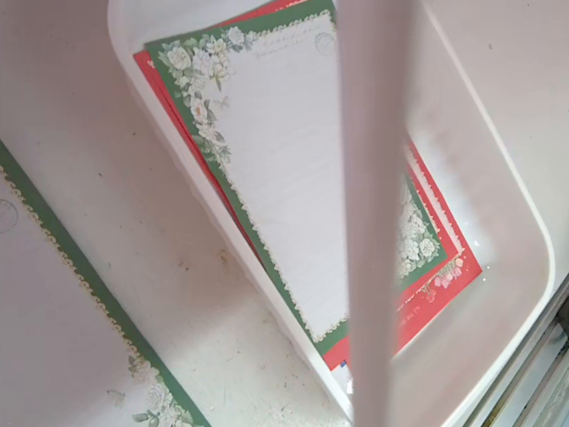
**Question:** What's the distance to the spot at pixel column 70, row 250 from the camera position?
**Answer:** From the lens, the spot at pixel column 70, row 250 is about 31.9 cm away.

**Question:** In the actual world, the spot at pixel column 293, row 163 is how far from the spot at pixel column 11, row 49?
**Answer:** The 3D distance between the spot at pixel column 293, row 163 and the spot at pixel column 11, row 49 comes to 20.0 cm.

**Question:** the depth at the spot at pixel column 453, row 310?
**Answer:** In this image, the depth of the spot at pixel column 453, row 310 is roughly 40.7 cm.

